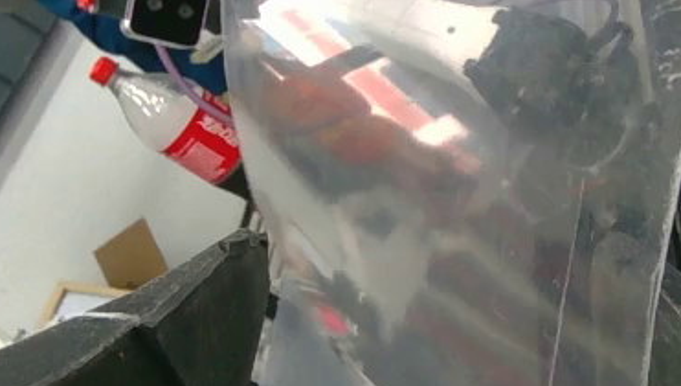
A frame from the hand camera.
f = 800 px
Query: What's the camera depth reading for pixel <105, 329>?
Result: Roughly 99 millimeters
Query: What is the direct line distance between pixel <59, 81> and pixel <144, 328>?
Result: Roughly 2693 millimeters
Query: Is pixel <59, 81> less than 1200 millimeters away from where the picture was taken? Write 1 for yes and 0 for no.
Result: 0
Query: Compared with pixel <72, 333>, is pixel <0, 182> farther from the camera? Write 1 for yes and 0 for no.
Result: 1
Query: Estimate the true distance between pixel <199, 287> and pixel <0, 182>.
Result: Roughly 2556 millimeters
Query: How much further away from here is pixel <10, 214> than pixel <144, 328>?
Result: Roughly 2373 millimeters
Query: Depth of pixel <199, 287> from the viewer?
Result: Roughly 116 millimeters
